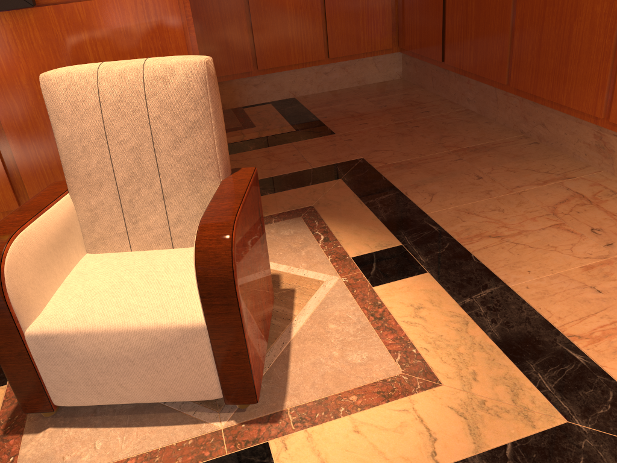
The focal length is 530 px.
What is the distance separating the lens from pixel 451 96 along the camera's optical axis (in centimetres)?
416

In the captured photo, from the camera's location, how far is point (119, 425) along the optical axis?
162 cm

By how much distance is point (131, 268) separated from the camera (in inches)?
65.8

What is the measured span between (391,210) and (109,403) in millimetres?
1578

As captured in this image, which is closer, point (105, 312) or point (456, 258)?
point (105, 312)

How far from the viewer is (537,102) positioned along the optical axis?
3161 millimetres

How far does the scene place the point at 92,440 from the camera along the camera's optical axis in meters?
1.58

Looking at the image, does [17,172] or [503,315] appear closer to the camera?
[503,315]

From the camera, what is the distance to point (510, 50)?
3.30 meters

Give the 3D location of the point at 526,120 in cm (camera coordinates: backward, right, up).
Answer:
(-334, 137, 56)

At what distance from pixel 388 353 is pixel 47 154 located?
5.06 ft

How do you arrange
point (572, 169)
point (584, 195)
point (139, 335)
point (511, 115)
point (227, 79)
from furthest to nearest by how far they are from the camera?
1. point (227, 79)
2. point (511, 115)
3. point (572, 169)
4. point (584, 195)
5. point (139, 335)

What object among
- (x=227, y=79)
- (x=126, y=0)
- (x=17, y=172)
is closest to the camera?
(x=126, y=0)

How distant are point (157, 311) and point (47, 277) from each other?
38 cm

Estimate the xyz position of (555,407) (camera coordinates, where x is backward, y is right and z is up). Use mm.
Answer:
(-1526, 705, -565)

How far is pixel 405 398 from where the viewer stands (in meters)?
1.61

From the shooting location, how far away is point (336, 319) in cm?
196

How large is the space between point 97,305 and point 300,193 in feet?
5.10

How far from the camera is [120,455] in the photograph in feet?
5.00

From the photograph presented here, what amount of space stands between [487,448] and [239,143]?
2752 millimetres

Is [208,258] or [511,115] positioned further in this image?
[511,115]

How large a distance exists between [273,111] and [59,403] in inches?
122

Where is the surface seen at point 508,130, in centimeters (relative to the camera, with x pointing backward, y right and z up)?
(-348, 131, 52)
